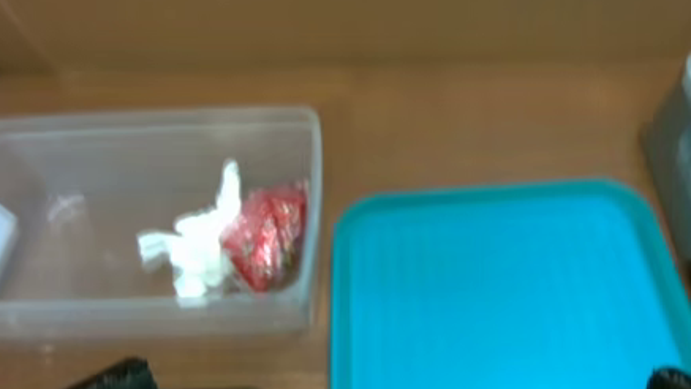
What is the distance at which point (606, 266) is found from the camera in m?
0.45

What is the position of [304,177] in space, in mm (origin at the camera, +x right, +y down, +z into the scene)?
(-39, -16, 511)

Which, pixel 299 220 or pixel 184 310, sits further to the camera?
pixel 299 220

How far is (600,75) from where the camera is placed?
0.59 metres

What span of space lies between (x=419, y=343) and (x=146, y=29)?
1.614ft

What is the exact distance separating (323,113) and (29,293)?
34.0 cm

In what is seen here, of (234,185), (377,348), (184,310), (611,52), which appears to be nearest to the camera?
(184,310)

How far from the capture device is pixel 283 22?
0.61 m

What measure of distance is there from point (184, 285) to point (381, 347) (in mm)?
182

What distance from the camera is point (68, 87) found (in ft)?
2.23

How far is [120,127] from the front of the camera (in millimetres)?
497

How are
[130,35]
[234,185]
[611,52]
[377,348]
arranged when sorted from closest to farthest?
[377,348] < [234,185] < [611,52] < [130,35]

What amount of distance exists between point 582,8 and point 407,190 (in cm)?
28.9

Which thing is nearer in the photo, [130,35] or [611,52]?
[611,52]

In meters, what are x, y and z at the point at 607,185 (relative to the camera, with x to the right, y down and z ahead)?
(0.258, -0.009, 0.479)

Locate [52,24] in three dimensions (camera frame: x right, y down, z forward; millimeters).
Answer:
(-349, -204, 659)

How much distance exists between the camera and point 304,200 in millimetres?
473

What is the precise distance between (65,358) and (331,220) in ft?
0.85

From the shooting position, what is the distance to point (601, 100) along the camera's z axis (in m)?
0.56

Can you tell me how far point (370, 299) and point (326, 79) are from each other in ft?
0.97

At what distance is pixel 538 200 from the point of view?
19.38 inches

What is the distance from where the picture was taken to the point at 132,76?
678mm

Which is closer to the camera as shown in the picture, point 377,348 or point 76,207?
point 377,348
